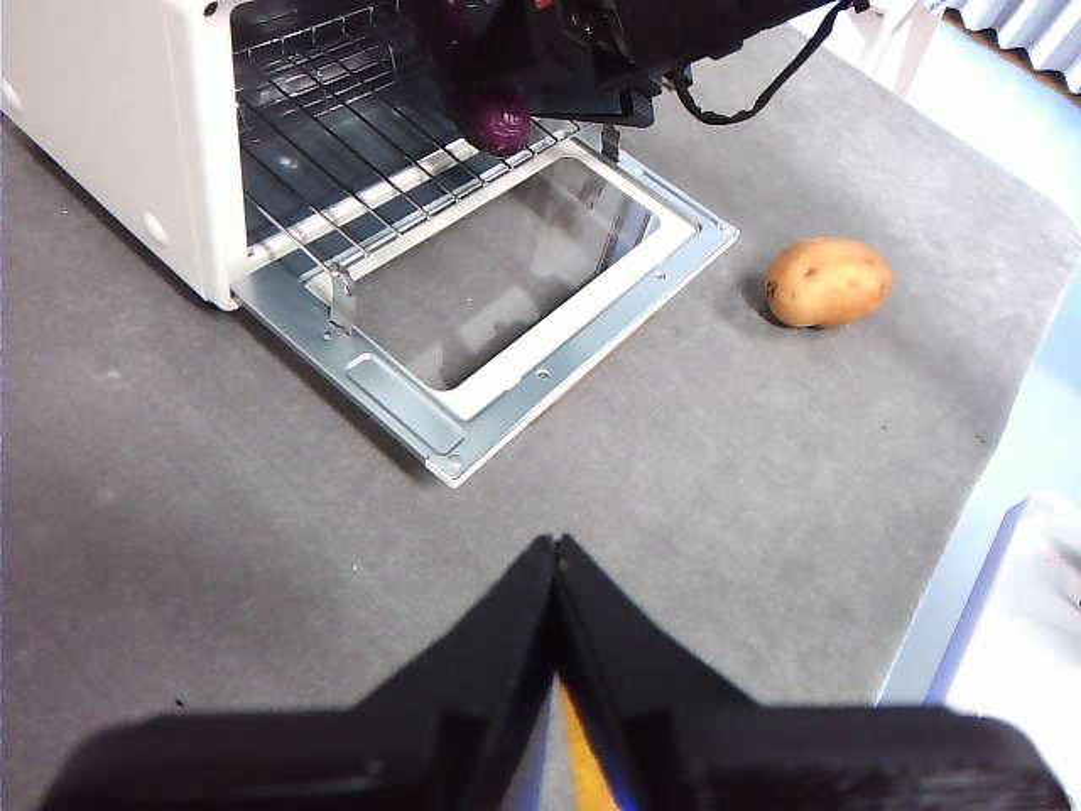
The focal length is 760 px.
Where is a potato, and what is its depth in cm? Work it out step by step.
Position in the image: (828, 279)
Edges: (765, 281), (892, 281)
Size in the image = 892 - 765 = 127 px
Physical size ≈ 8.8 cm
Distance from the camera = focal length * physical size / size in the image = 760 * 8.8 / 127 = 52.7 cm
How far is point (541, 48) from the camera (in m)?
0.378
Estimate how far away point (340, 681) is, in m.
0.349
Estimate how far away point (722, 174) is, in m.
0.645
